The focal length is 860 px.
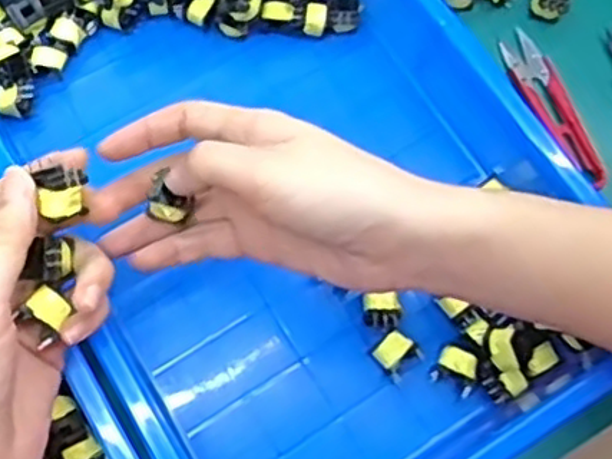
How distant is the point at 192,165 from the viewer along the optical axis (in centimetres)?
35.3

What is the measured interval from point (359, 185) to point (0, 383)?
153 millimetres

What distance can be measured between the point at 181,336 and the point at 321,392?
0.077 meters

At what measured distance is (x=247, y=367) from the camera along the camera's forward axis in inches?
17.80

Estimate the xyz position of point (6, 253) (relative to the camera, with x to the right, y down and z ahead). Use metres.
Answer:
(-0.110, 0.009, 0.308)

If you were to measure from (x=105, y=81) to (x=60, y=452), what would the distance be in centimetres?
20.5

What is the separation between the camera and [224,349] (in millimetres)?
454

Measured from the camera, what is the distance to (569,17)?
0.512 m

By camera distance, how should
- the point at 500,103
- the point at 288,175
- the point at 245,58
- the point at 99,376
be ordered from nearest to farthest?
the point at 288,175 < the point at 99,376 < the point at 500,103 < the point at 245,58

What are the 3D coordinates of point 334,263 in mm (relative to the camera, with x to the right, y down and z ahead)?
(11, 13, 364)

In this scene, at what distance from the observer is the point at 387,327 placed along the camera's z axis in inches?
17.79

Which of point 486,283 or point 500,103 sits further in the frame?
point 500,103

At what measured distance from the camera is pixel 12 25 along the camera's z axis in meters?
0.460

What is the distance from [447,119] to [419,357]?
5.24 inches

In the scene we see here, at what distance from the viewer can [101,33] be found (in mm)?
482

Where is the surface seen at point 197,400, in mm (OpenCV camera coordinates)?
(-56, 86, 444)

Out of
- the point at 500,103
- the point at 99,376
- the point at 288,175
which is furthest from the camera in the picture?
the point at 500,103

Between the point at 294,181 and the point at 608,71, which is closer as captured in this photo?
the point at 294,181

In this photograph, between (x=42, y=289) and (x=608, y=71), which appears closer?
(x=42, y=289)

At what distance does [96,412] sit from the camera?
1.254ft

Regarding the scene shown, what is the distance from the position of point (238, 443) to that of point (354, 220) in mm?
163

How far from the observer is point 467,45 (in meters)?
0.440

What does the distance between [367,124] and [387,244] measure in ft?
0.560
